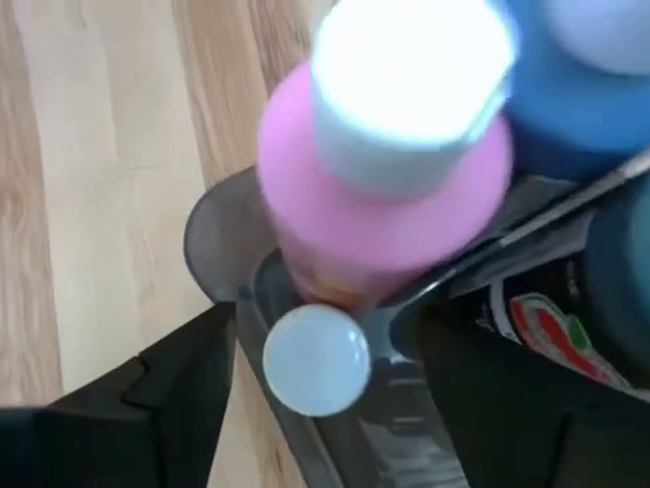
What's the distance from my viewpoint to the blue bottle seen at (627,82)? 7.5 centimeters
distance camera the spot at (8,167) 22.9 centimeters
depth check: the spot at (203,336) beyond the small yellow bottle seen at (317,359)? (yes/no) No
How far back from the lens is the spot at (33,111)? 23.7 centimeters
